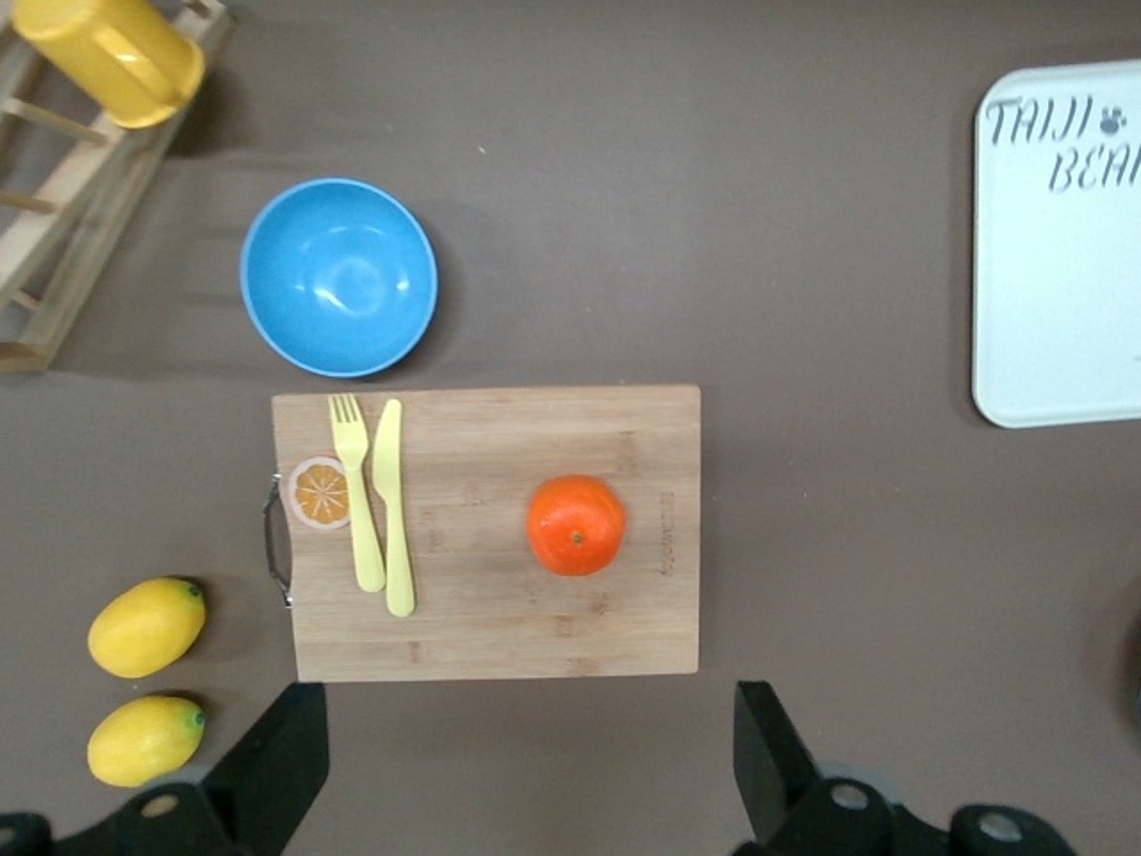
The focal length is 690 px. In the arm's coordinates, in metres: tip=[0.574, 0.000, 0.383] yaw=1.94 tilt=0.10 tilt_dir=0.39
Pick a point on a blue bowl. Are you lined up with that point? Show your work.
Blue bowl: at (339, 263)
Where the gripper would land: (561, 426)
Offset right in the image ~ -0.159 m
Offset up in the image ~ 0.126 m
Image right, in the arm's axes = (cos(yaw), sin(yaw)) = (cos(1.94), sin(1.94)) = (-0.361, 0.933)
Image up, in the arm's axes = (-sin(yaw), cos(yaw)) = (-0.933, -0.361)
Move = offset right * image right + offset up * image up = -0.159 * (-0.361, 0.933) + 0.126 * (-0.933, -0.361) = (-0.060, -0.194) m
Target = tip + move = (0.574, 0.000) + (-0.060, -0.194) = (0.514, -0.194) m
Distance to move = sqrt((-0.060)**2 + (-0.194)**2) = 0.203 m
Lined up (within 0.02 m)? 0.203 >= 0.02, so no
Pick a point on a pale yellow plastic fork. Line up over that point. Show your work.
Pale yellow plastic fork: at (350, 436)
Where the gripper would land: (561, 426)
Offset right in the image ~ -0.160 m
Offset up in the image ~ -0.003 m
Image right, in the arm's axes = (cos(yaw), sin(yaw)) = (cos(1.94), sin(1.94)) = (-0.361, 0.933)
Image up, in the arm's axes = (-sin(yaw), cos(yaw)) = (-0.933, -0.361)
Move = offset right * image right + offset up * image up = -0.160 * (-0.361, 0.933) + (-0.003) * (-0.933, -0.361) = (0.061, -0.148) m
Target = tip + move = (0.574, 0.000) + (0.061, -0.148) = (0.635, -0.148) m
Distance to move = sqrt(0.061**2 + (-0.148)**2) = 0.160 m
Lined up already (within 0.02 m)? 0.160 >= 0.02, so no
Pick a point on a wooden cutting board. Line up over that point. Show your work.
Wooden cutting board: at (496, 616)
Where the gripper would land: (561, 426)
Offset right in the image ~ -0.055 m
Offset up in the image ~ -0.153 m
Image right, in the arm's axes = (cos(yaw), sin(yaw)) = (cos(1.94), sin(1.94)) = (-0.361, 0.933)
Image up, in the arm's axes = (-sin(yaw), cos(yaw)) = (-0.933, -0.361)
Move = offset right * image right + offset up * image up = -0.055 * (-0.361, 0.933) + (-0.153) * (-0.933, -0.361) = (0.163, 0.004) m
Target = tip + move = (0.574, 0.000) + (0.163, 0.004) = (0.737, 0.004) m
Distance to move = sqrt(0.163**2 + 0.004**2) = 0.163 m
Lined up already (within 0.02 m)? 0.163 >= 0.02, so no
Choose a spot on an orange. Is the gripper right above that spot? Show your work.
Orange: at (576, 518)
Where the gripper would land: (561, 426)
Offset right in the image ~ 0.011 m
Offset up in the image ~ -0.056 m
Image right, in the arm's axes = (cos(yaw), sin(yaw)) = (cos(1.94), sin(1.94)) = (-0.361, 0.933)
Image up, in the arm's axes = (-sin(yaw), cos(yaw)) = (-0.933, -0.361)
Move = offset right * image right + offset up * image up = 0.011 * (-0.361, 0.933) + (-0.056) * (-0.933, -0.361) = (0.048, 0.030) m
Target = tip + move = (0.574, 0.000) + (0.048, 0.030) = (0.622, 0.030) m
Distance to move = sqrt(0.048**2 + 0.030**2) = 0.057 m
Lined up (within 0.02 m)? 0.057 >= 0.02, so no
